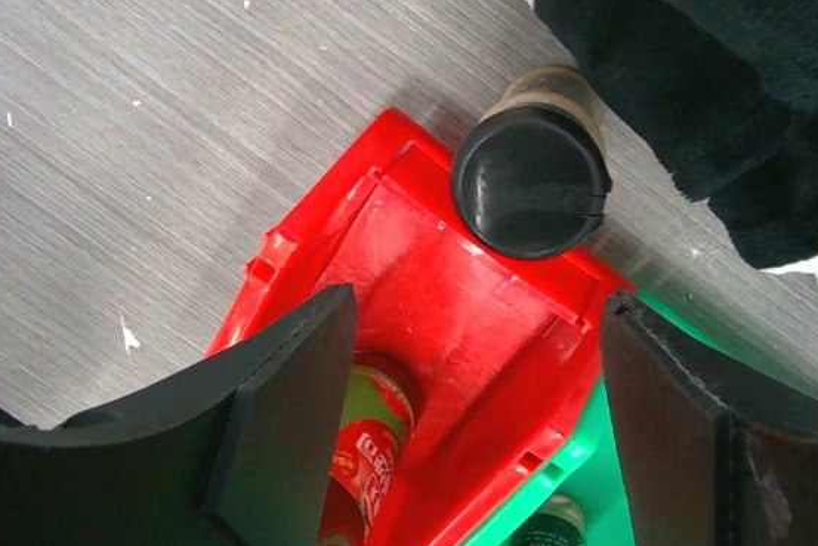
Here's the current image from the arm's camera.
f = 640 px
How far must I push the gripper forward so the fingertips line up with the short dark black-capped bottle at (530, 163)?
3.2 centimetres

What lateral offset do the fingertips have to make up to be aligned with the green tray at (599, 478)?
6.0 centimetres right

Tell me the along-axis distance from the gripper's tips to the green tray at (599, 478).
2.1 centimetres

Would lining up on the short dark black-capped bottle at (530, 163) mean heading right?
yes

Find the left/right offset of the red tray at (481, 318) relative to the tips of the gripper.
0.2 centimetres right

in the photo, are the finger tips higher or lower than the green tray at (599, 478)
higher

